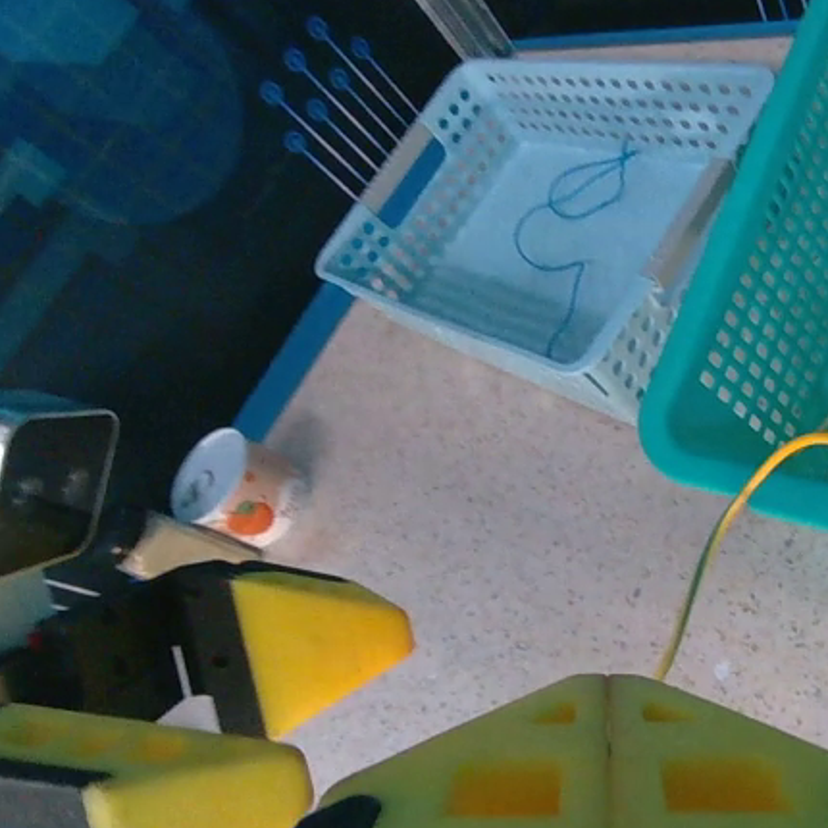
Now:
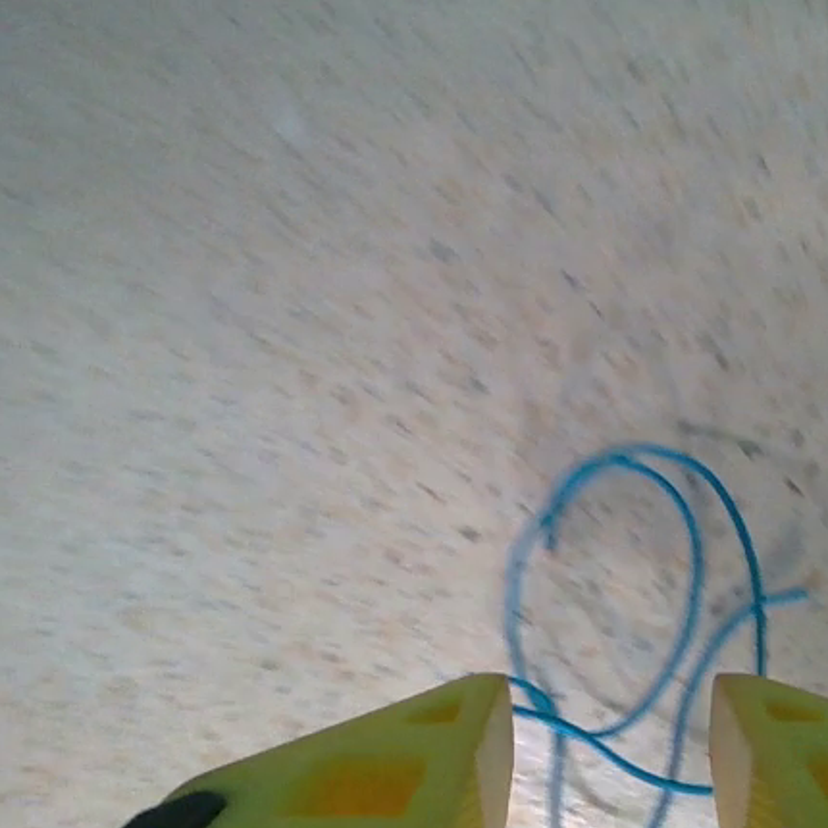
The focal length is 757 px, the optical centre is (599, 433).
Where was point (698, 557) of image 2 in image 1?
out of view
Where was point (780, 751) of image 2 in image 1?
on the gripper
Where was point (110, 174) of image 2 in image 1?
[586, 653]
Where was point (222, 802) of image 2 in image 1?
on the gripper
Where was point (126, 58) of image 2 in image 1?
[605, 577]
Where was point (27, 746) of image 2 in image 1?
out of view
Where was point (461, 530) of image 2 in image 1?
out of view
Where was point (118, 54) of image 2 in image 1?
[600, 572]
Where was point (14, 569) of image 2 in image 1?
out of view
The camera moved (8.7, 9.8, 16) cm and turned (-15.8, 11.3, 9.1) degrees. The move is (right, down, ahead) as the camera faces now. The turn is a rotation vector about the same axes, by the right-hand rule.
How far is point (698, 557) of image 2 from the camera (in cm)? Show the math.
Same point in image 1: out of view, so can't triangulate
Estimated depth ≈ 16.3 cm
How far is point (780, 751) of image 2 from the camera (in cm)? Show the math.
Same point in image 1: it moves with the camera, so can't triangulate
Estimated depth ≈ 7.0 cm
